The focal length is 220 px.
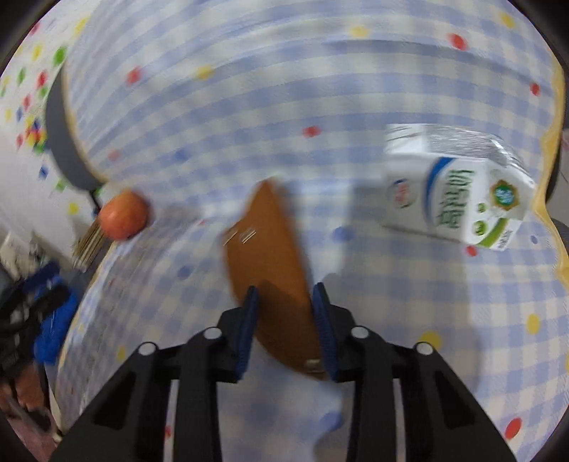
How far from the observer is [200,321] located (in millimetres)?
138

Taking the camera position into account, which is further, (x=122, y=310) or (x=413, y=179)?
(x=122, y=310)

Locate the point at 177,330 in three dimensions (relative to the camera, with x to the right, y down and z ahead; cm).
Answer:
(-7.9, 6.7, 13.9)

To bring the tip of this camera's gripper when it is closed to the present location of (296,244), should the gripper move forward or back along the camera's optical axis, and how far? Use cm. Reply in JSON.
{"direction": "forward", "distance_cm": 3.0}

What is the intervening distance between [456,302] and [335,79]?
0.163 meters

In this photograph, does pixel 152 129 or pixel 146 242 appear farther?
pixel 146 242

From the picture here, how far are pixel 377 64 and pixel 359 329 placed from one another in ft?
0.507

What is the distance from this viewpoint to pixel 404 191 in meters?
0.121

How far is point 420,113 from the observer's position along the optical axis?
0.378 feet

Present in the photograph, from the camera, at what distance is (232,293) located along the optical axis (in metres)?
0.144

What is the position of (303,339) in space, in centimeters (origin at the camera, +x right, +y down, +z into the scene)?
(1.0, 5.3, 10.7)

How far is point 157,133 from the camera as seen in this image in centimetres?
16.8

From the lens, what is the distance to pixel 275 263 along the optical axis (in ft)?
0.449

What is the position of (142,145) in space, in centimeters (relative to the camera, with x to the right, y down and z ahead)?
(-15.1, -10.1, 18.3)

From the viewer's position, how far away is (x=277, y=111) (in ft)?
0.467

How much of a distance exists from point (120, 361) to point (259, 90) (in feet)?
0.807

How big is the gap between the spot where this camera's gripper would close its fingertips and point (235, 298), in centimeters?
3.6

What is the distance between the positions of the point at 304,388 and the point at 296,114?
0.177 metres

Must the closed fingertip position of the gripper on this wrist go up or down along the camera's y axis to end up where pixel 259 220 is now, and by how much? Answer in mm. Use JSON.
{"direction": "up", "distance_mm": 50}

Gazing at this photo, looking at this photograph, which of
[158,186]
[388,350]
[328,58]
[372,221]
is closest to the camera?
[388,350]

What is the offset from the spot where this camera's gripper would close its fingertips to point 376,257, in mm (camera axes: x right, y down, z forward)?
(60, -24, 7)

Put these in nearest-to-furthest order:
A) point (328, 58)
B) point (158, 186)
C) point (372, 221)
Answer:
point (328, 58)
point (372, 221)
point (158, 186)

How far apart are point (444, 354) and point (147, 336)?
0.681 ft

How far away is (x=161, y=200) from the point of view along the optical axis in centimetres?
25.5

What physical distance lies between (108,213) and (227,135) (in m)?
0.217

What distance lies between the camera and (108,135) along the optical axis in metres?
0.178
